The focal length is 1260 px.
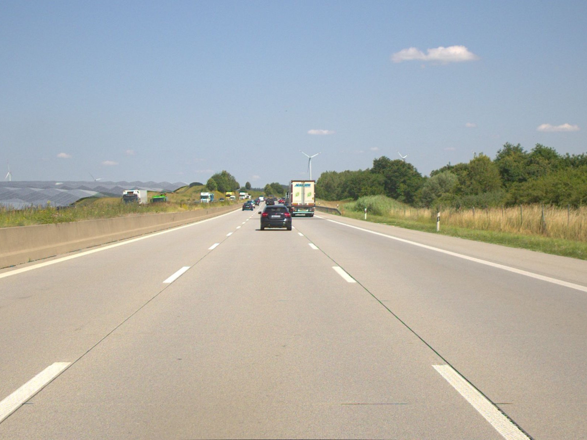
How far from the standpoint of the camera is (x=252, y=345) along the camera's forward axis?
13449 millimetres

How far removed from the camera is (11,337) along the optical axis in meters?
14.0

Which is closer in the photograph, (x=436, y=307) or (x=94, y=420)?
(x=94, y=420)

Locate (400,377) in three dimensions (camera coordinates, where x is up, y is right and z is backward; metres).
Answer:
(-1.37, 0.94, -11.09)

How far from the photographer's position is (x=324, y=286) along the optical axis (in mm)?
22895

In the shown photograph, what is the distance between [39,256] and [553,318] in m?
18.1

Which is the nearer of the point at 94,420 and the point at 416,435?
the point at 416,435

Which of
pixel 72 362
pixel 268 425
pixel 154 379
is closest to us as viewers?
pixel 268 425

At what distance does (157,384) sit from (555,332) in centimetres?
618

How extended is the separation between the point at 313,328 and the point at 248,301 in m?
4.06

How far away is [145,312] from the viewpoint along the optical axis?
17.2 m

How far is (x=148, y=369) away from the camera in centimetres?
1149

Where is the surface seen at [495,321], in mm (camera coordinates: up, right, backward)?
(-1315, 2617, -16363)

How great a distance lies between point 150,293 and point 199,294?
83 cm

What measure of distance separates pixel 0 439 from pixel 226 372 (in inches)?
133

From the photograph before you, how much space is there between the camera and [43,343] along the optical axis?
44.3 ft

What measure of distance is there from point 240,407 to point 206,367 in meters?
2.35

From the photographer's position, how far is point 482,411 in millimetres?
9252

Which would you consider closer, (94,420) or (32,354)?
(94,420)

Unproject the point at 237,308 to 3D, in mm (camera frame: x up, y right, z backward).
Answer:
(-1277, -804, -18192)

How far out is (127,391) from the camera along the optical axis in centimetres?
1014

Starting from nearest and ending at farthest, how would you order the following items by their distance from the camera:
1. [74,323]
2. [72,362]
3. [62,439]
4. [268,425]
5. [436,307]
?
[62,439] < [268,425] < [72,362] < [74,323] < [436,307]

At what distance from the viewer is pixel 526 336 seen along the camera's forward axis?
14571 mm
